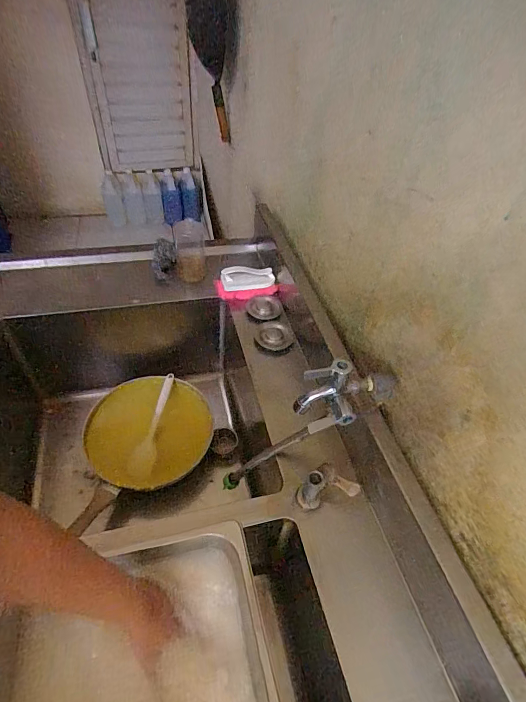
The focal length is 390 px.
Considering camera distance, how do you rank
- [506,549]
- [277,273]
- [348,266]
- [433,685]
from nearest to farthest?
[506,549] → [433,685] → [348,266] → [277,273]

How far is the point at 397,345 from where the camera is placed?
57.7 centimetres

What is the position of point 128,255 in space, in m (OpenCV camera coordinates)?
(-0.352, -0.250, 1.013)

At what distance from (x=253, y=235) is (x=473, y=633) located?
98.6 cm

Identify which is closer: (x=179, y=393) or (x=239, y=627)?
(x=239, y=627)

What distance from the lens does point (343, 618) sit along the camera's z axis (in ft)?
1.938

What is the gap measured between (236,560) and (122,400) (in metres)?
0.582

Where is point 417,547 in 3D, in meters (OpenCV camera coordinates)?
(0.232, 0.295, 0.582)

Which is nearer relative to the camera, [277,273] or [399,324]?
[399,324]

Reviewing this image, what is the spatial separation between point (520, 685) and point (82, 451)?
92.9 centimetres

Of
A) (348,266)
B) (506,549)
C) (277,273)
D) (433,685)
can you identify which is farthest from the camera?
(277,273)

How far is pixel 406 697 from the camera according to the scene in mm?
513

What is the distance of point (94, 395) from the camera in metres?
1.072

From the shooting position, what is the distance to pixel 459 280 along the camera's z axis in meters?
0.446

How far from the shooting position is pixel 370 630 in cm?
57.2

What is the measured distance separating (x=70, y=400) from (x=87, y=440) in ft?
0.461

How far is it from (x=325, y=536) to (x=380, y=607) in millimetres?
122

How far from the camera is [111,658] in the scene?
19.77 inches

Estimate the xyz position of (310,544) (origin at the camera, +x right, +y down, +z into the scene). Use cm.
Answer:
(7.9, 31.9, 63.8)

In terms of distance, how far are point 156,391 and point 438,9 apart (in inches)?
35.63

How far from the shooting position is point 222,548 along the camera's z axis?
0.587 metres

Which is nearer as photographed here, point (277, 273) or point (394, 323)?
point (394, 323)

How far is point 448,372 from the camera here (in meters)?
0.479
